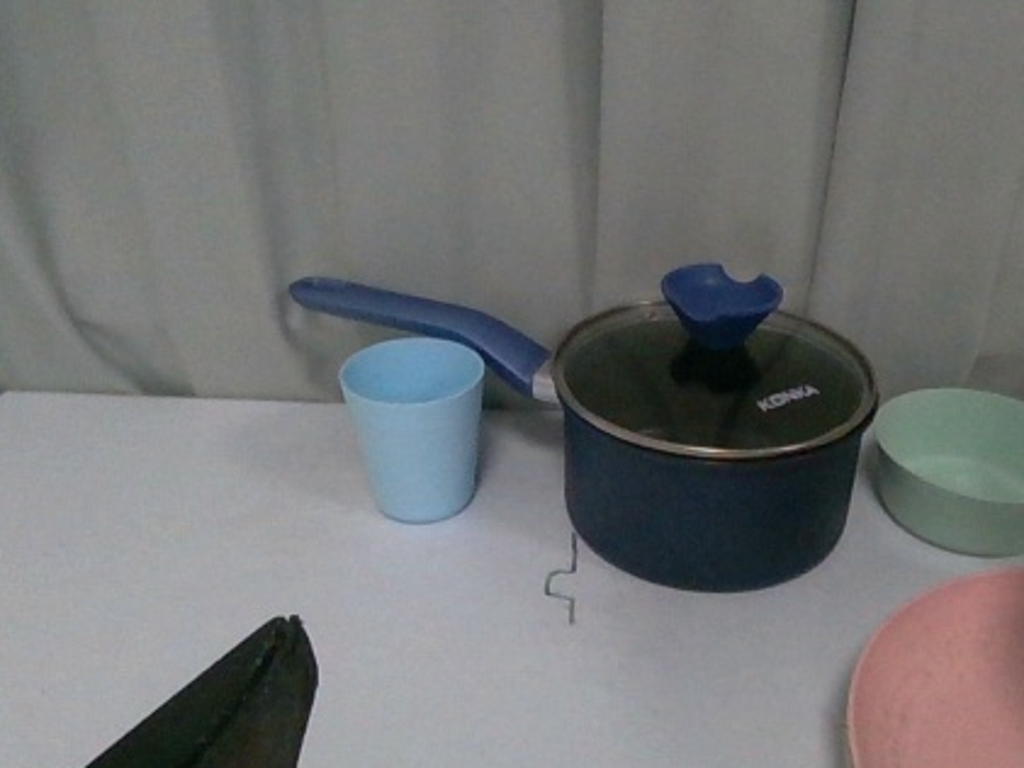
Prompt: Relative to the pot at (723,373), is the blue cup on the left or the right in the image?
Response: left

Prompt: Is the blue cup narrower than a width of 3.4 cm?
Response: No

